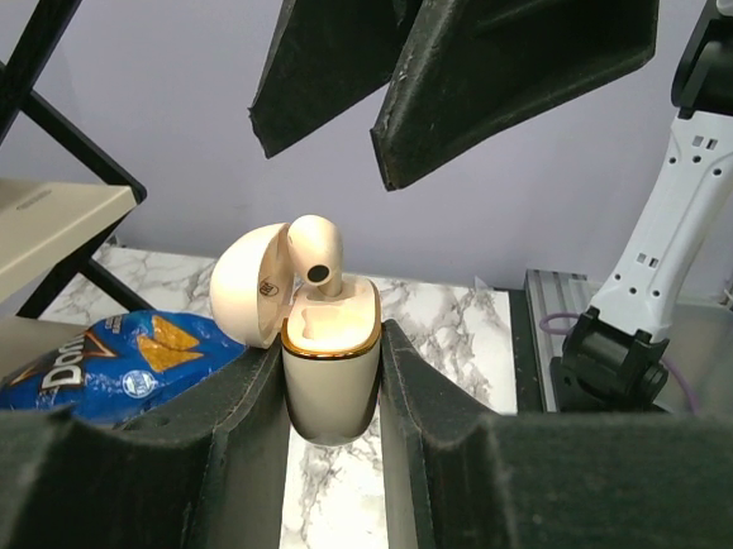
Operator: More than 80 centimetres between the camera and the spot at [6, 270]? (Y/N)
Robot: N
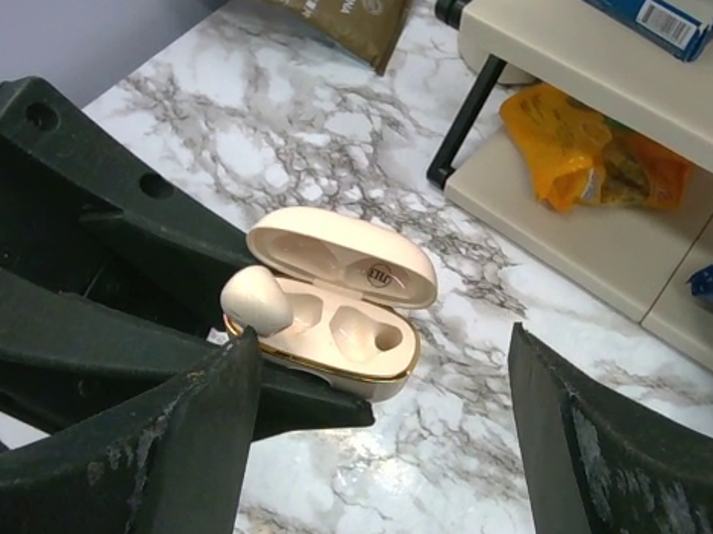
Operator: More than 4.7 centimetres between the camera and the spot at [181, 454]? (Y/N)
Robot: Y
